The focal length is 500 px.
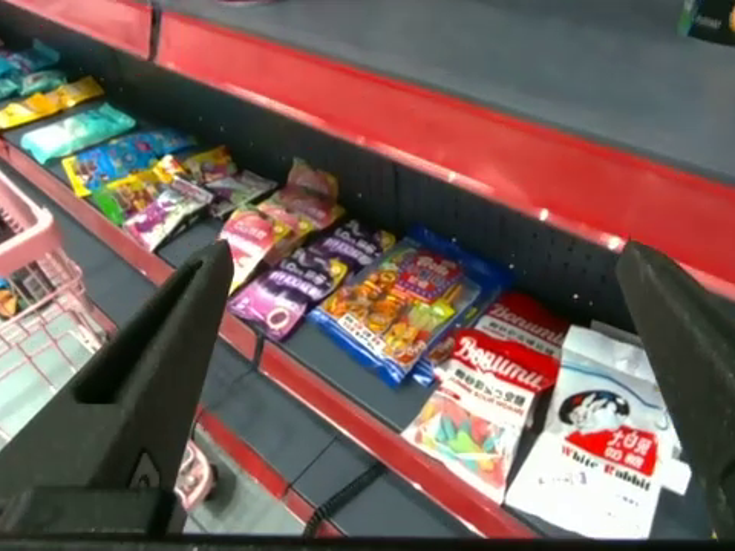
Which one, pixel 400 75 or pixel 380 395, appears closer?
pixel 400 75

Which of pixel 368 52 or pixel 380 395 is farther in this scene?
pixel 380 395

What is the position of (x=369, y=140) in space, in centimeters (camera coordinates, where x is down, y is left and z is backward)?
(-7.8, -0.2, -29.3)

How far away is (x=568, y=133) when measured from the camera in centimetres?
23.1

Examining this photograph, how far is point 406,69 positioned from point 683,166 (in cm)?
15.3

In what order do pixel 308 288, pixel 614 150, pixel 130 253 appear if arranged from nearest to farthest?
pixel 614 150 → pixel 308 288 → pixel 130 253

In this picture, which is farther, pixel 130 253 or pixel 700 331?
pixel 130 253

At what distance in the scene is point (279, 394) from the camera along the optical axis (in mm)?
1073

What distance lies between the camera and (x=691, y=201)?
0.203 metres

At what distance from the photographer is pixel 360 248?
0.784 metres

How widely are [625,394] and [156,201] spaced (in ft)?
2.556

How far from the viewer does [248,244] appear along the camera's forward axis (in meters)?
0.786

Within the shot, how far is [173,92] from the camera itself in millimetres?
1071

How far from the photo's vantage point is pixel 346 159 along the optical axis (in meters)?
0.828

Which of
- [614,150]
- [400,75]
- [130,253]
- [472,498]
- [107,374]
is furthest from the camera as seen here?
[130,253]

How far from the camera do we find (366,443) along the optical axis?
0.613 metres

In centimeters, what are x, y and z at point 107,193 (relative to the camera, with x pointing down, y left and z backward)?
(-14.7, 46.5, -92.5)

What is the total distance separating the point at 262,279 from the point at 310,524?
459 mm

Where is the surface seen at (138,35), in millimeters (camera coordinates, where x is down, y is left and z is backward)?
(-195, 186, -417)

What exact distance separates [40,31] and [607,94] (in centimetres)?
155.3

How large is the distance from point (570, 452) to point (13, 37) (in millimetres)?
1807

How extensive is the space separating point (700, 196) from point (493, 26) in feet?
0.720

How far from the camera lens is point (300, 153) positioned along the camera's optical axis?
90.5 cm
